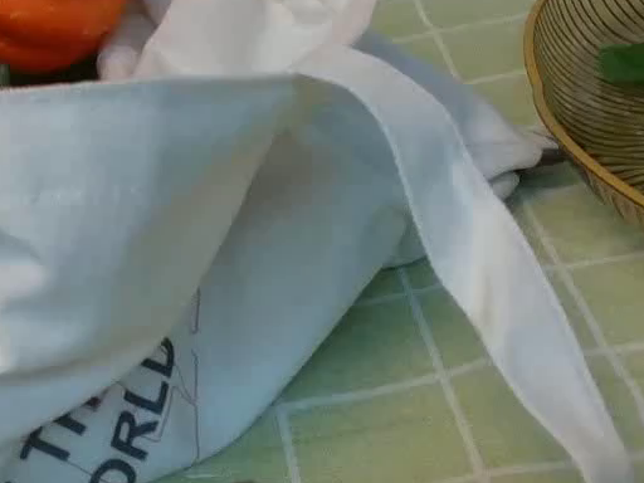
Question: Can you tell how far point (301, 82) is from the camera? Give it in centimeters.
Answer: 25 cm

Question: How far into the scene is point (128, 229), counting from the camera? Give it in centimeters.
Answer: 23 cm

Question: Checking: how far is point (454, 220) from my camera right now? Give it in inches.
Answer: 10 in

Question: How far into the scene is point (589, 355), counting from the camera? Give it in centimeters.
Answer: 34 cm

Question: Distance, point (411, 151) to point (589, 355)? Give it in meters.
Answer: 0.11 m

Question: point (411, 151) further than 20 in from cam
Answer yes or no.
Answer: No

